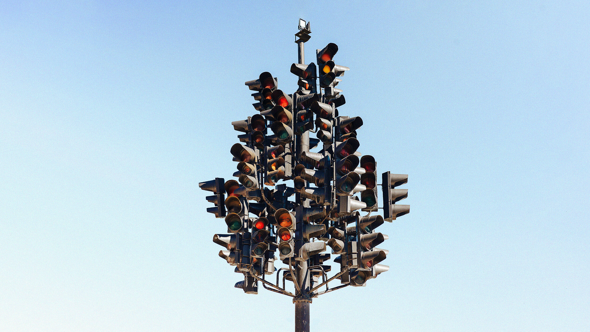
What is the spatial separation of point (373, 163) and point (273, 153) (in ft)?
8.26

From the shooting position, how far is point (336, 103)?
44.9 ft

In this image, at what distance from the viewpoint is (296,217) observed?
1191 centimetres

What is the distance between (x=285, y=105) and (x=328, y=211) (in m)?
3.07

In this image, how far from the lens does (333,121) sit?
42.9 ft

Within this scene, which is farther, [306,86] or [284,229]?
[306,86]

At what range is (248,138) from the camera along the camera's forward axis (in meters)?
13.9

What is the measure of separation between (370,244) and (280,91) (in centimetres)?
435

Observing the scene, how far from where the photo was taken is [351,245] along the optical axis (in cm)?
1158

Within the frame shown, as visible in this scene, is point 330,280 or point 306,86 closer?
point 330,280

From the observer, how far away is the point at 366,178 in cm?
1170

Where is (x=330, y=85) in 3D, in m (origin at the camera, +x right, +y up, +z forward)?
(0.94, 2.15, 13.52)

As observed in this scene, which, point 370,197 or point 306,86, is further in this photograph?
point 306,86

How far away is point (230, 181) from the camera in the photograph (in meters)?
12.5

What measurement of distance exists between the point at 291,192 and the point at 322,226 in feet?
7.05

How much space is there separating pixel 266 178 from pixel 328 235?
2097mm

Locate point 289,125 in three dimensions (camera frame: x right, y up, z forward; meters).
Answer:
(-0.13, 1.02, 12.83)

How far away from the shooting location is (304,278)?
41.9 feet

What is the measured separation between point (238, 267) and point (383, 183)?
13.0ft

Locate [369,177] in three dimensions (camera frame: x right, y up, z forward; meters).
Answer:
(1.72, -0.28, 11.68)

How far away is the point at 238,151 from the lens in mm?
12266
